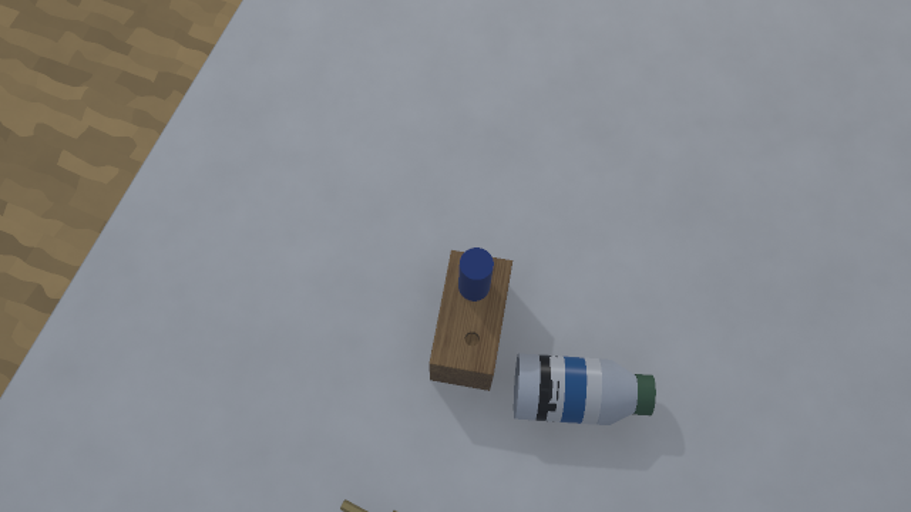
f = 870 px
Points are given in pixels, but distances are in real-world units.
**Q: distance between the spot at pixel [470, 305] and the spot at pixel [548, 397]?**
87 millimeters

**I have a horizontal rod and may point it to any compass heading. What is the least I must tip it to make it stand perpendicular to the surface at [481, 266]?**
89°

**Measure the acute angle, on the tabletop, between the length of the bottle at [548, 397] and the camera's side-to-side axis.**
4°

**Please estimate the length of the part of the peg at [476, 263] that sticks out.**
49 millimeters

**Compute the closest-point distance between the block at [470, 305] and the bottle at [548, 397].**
16 millimeters

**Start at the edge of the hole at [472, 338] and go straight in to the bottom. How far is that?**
6 millimeters

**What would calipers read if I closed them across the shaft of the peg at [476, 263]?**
23 millimeters

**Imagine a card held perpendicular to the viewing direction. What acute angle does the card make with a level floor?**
20°

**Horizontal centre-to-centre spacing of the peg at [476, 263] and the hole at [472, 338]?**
40 millimeters

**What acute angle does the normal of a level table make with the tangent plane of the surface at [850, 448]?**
90°

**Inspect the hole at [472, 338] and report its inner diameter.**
11 millimeters

